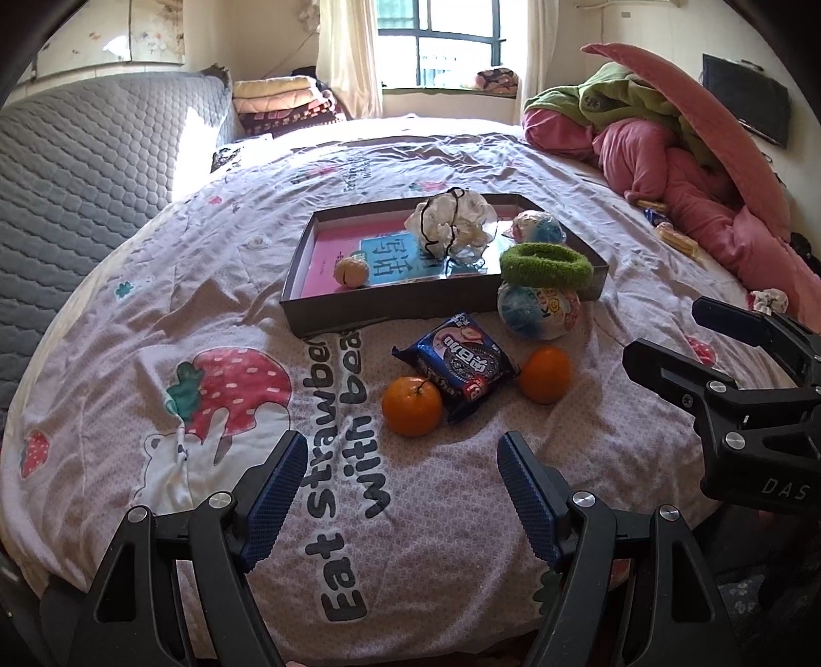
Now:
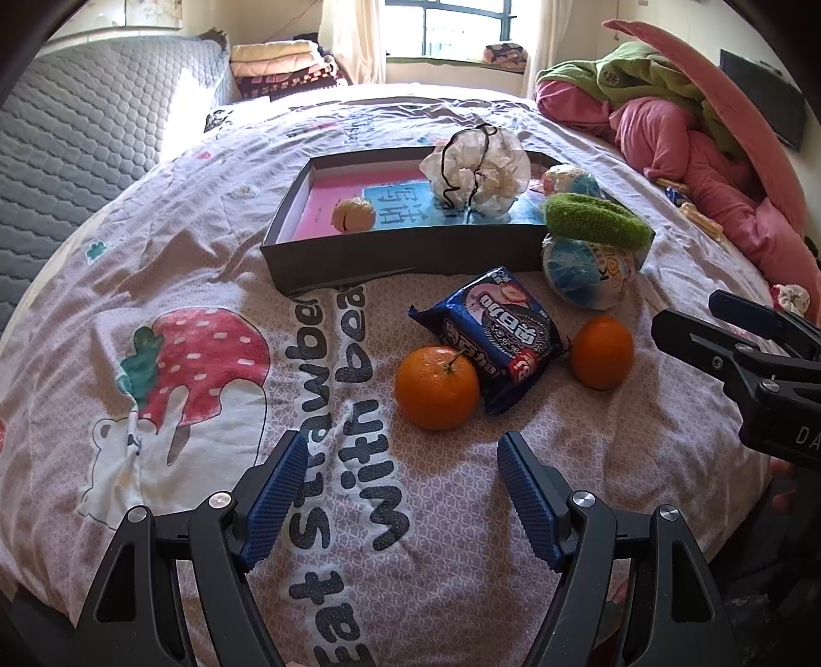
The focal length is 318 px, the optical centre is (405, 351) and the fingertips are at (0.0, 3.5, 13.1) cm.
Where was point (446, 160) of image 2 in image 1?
[425, 220]
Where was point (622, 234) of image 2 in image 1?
[559, 278]
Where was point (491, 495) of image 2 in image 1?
[449, 479]
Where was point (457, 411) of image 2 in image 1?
[424, 422]
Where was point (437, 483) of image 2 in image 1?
[411, 471]
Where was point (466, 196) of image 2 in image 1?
[444, 247]
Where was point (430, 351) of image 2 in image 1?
[406, 379]
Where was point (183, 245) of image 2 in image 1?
[210, 292]
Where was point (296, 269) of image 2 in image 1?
[307, 318]
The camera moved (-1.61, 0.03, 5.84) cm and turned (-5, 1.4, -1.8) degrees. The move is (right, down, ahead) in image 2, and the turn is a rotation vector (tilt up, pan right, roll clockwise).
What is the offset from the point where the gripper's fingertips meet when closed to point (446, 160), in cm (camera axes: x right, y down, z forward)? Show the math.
In image 1: (425, 220)
Lens distortion: too large to triangulate
Depth by eye: about 21.3 cm
Right of the camera: about 3.2 cm
Down from the camera: about -14.8 cm
From the fingertips = (right, down, depth) - fingertips = (3.2, -14.8, 21.3) - (0.0, 3.5, 13.1) = (3.2, -18.3, 8.2) cm
If I closed now, would that point be between the fingertips? no
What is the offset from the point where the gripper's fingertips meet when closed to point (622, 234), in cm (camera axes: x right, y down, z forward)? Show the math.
In image 1: (559, 278)
Lens distortion: too large to triangulate
Depth by eye: about 13.7 cm
Right of the camera: about 12.0 cm
Down from the camera: about -6.5 cm
From the fingertips = (right, down, depth) - fingertips = (12.0, -6.5, 13.7) - (0.0, 3.5, 13.1) = (12.0, -10.0, 0.6) cm
If I closed now, would that point be between the fingertips? no
